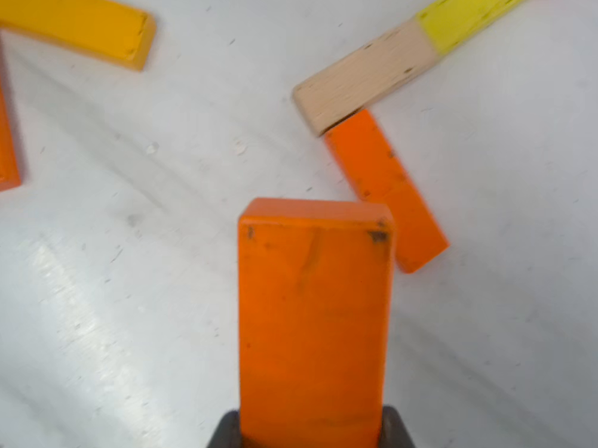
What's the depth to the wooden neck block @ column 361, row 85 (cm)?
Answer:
Approximately 23.0 centimeters.
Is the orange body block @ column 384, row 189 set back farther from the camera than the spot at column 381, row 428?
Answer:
Yes.
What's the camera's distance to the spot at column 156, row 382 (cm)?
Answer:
Somewhere near 21.3 centimeters.
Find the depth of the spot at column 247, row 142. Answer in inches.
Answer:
It's roughly 9.2 inches from the lens.
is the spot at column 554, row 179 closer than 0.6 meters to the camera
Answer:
Yes.
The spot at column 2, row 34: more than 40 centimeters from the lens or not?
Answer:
No.
